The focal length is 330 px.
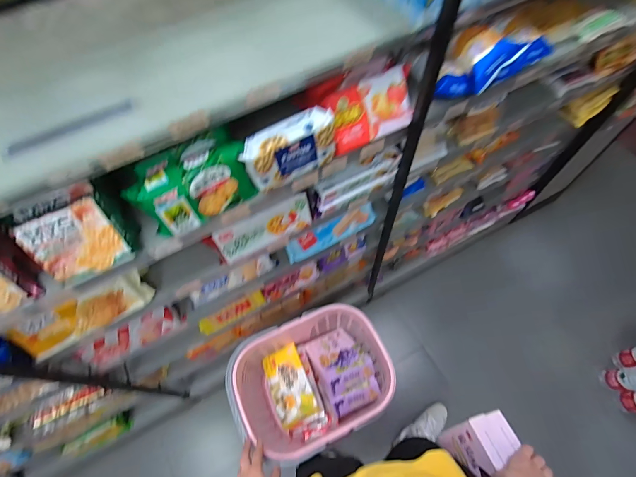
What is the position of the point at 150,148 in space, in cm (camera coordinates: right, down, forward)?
(-25.0, -13.4, 50.2)

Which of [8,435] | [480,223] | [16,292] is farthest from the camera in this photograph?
[480,223]

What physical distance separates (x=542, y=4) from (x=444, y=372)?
4.533ft

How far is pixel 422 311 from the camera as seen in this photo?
63.77 inches

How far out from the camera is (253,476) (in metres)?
0.642

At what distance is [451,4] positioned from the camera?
0.471 metres

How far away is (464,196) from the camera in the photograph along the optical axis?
1.249m

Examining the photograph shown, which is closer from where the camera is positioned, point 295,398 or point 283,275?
point 295,398

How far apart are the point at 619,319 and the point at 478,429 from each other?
1.420 metres

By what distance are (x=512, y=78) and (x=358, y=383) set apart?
0.820 metres

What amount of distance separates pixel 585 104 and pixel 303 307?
1.175 metres

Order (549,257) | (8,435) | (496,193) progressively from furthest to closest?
1. (549,257)
2. (496,193)
3. (8,435)

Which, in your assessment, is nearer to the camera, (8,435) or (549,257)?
(8,435)

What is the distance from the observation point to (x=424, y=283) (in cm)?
164.4

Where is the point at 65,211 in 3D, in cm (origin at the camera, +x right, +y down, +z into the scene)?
(-38.1, -4.0, 50.3)

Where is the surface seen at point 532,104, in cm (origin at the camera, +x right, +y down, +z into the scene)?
(59.0, -36.7, 92.6)

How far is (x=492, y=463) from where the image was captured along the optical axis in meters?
0.674

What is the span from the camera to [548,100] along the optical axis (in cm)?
94.0

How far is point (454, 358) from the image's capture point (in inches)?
60.77

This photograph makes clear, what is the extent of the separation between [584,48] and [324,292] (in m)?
1.026

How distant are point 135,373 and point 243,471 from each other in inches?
20.92

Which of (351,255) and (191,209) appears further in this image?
(351,255)

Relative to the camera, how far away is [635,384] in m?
1.329
